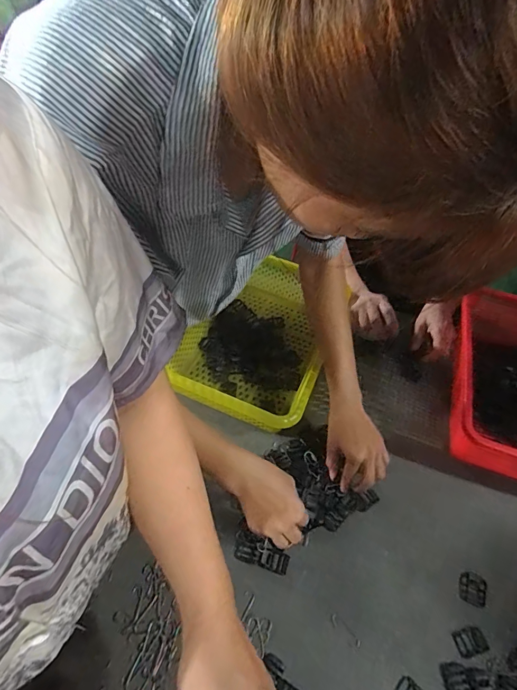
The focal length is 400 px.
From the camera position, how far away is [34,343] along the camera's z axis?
200 millimetres

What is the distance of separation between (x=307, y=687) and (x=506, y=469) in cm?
41.9

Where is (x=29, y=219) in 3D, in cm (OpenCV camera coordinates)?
(-10.2, -5.6, 17.8)

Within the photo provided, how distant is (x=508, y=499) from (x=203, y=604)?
0.539 m

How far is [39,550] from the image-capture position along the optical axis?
0.212 metres

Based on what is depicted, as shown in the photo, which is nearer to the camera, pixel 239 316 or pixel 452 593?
pixel 452 593

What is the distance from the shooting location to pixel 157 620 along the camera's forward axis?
0.496 m

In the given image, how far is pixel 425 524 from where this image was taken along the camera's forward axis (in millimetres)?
593

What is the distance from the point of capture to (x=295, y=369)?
0.746 m

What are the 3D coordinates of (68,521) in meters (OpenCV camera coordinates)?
(-0.107, 0.099, 0.224)

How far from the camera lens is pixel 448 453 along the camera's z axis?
65.9cm

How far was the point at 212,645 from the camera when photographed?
0.290 meters

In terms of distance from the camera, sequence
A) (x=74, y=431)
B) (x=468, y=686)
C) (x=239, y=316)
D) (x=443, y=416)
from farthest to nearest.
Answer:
(x=239, y=316) > (x=443, y=416) > (x=468, y=686) > (x=74, y=431)

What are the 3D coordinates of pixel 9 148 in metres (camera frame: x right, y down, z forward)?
(-0.103, -0.081, 0.165)

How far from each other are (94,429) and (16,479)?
0.049m

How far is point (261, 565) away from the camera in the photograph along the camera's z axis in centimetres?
54.4

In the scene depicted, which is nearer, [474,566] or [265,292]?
[474,566]

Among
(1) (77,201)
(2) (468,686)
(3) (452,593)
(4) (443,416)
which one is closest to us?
(1) (77,201)

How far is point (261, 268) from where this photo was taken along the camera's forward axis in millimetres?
863

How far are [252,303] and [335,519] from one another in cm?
44.6

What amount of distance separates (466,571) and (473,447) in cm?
17.1

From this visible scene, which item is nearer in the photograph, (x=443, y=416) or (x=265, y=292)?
(x=443, y=416)

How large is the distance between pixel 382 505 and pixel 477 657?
20.0cm
